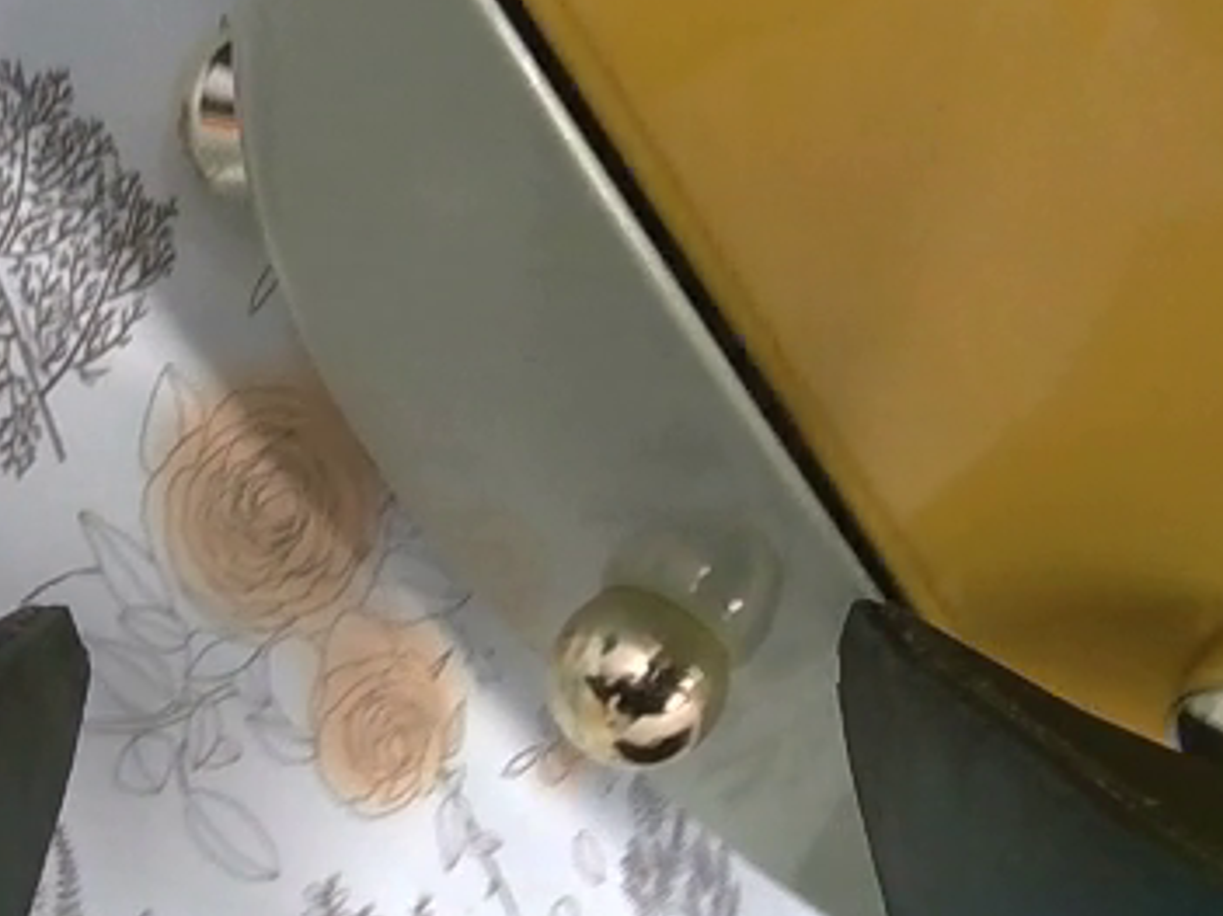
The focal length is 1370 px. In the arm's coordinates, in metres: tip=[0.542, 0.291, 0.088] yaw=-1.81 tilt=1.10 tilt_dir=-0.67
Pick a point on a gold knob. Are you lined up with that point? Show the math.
Gold knob: at (642, 673)
Spot straight below the gripper: (175, 616)
Gap right in the picture ~ 0.027 m
Gap up in the picture ~ -0.005 m
Picture right, in the arm's axes = (cos(yaw), sin(yaw)) = (cos(-1.81), sin(-1.81)) = (-0.237, -0.972)
Picture up, in the arm's axes = (-sin(yaw), cos(yaw)) = (0.972, -0.237)
Move = gap right * picture right + gap up * picture up = 0.027 * (-0.237, -0.972) + (-0.005) * (0.972, -0.237) = (-0.011, -0.025) m
New position = tip + move = (0.542, 0.291) + (-0.011, -0.025) = (0.531, 0.266) m
Length of the move = sqrt((-0.011)**2 + (-0.025)**2) = 0.027 m
Lined up (within 0.02 m)? 0.027 >= 0.02, so no
